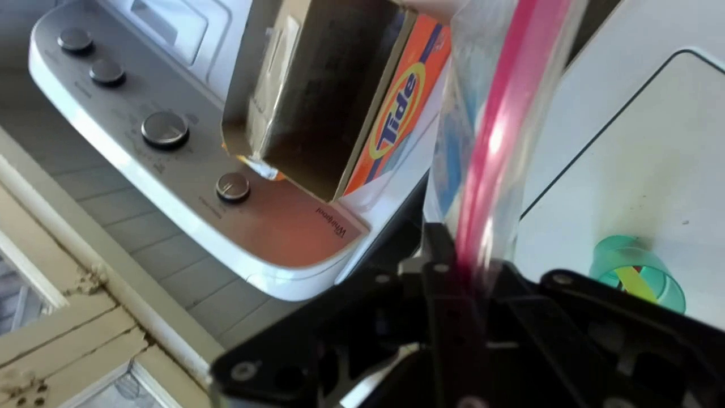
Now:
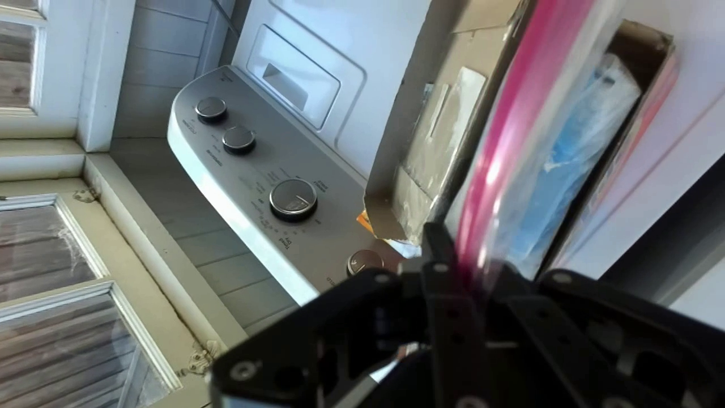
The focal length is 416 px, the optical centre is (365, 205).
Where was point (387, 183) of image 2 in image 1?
[241, 112]
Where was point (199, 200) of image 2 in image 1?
[73, 136]
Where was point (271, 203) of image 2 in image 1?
[142, 133]
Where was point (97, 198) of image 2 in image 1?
out of view
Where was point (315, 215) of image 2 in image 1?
[187, 144]
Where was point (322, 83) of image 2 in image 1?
[190, 20]
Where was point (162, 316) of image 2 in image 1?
[42, 245]
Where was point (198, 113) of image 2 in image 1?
[61, 45]
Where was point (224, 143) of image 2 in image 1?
[92, 75]
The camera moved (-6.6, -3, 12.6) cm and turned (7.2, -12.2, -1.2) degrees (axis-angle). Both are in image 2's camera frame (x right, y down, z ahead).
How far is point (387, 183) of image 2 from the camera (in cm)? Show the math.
Same point in image 1: (241, 112)
Lens distortion: small
Corrected for the turn = (241, 112) rotated by (-7.2, 12.2, 1.2) degrees = (336, 167)
Parallax in x = 336 - 387 = -51 px
Pixels from centre = 336 - 365 = -29 px
Depth = (focal length · move right - pixels from centre · move ahead) / parallax = (416 · (-6.6) - (-29) · 12.6) / (-51) = (-2745.6 - (-365.4)) / (-51) = -2380.2 / (-51) = 46.7 cm
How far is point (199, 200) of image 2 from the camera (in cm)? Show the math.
Same point in image 1: (73, 136)
Lens distortion: small
Corrected for the turn = (73, 136) rotated by (-7.2, 12.2, 1.2) degrees = (193, 189)
Parallax in y = 189 - 200 = -11 px
Pixels from centre = 189 - 205 = -16 px
Depth = (focal length · move down - pixels from centre · move ahead) / parallax = (416 · (-3) - (-16) · 12.6) / (-11) = (-1248 - (-201.6)) / (-11) = -1046.4 / (-11) = 95.1 cm
